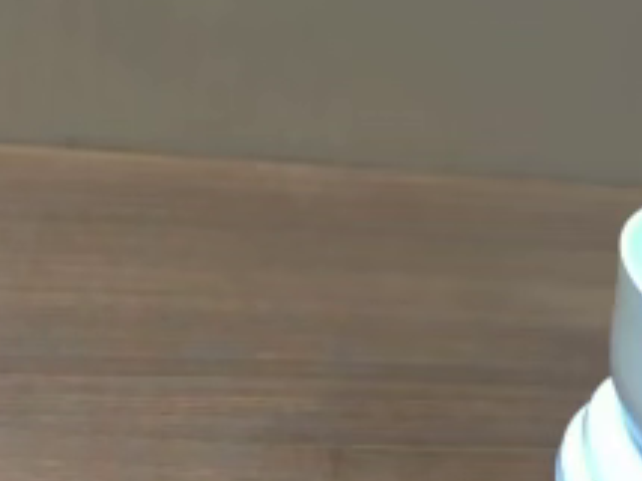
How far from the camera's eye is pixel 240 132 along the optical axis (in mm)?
622

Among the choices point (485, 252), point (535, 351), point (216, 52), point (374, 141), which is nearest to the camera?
point (535, 351)

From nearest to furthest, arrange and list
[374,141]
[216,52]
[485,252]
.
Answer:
[485,252] < [216,52] < [374,141]

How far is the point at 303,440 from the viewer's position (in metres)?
0.388

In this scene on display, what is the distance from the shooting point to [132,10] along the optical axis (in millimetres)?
577

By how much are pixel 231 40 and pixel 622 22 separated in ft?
0.776

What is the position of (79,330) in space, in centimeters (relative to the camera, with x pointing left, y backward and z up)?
(11.0, -42.9, -4.1)

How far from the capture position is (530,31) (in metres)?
0.620

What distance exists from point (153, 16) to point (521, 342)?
11.24 inches

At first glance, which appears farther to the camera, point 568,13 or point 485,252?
point 568,13

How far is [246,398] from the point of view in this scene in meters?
0.405

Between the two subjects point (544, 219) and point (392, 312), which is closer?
point (392, 312)

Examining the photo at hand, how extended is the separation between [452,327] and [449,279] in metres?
0.045

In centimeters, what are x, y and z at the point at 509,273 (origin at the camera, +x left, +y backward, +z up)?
(-9.8, -54.0, -1.8)

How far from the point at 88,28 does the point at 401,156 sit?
21.6 cm

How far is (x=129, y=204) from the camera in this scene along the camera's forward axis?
54.6 centimetres

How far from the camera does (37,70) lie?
0.584 m

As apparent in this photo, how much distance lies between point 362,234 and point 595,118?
19.3 cm

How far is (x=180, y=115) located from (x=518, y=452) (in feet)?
1.027

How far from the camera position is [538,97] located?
641mm

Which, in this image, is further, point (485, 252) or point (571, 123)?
point (571, 123)

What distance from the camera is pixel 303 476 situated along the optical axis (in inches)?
14.55

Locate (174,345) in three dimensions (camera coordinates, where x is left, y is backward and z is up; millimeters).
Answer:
(67, -432, -47)
